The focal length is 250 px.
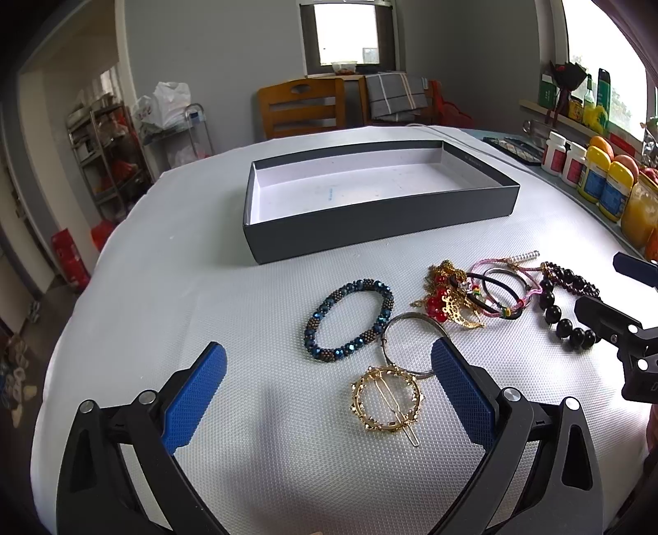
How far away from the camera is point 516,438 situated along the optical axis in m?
0.042

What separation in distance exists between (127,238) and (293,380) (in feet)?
1.117

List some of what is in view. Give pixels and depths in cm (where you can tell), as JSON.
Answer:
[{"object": "gold hair clip", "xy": [387, 399], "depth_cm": 12.4}, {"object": "silver ring", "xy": [405, 336]}]

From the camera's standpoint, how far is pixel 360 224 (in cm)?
20.8

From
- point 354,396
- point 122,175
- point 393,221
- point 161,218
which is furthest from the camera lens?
point 122,175

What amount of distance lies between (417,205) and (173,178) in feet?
1.647

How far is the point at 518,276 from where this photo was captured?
0.573ft

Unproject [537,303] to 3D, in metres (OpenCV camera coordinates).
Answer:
(0.169, 0.025, 0.153)

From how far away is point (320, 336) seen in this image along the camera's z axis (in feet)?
0.523

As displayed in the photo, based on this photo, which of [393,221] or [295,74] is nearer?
[393,221]

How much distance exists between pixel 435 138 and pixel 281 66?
0.961m

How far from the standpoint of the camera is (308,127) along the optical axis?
1092 mm

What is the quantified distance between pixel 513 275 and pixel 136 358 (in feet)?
1.051

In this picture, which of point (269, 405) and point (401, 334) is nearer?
point (269, 405)

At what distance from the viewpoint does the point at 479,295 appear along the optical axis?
15.9 cm

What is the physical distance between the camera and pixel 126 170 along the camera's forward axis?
159.3 cm

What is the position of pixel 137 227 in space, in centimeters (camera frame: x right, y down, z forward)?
(-30.0, -7.0, 30.9)

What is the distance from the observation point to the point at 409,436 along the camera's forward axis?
107mm
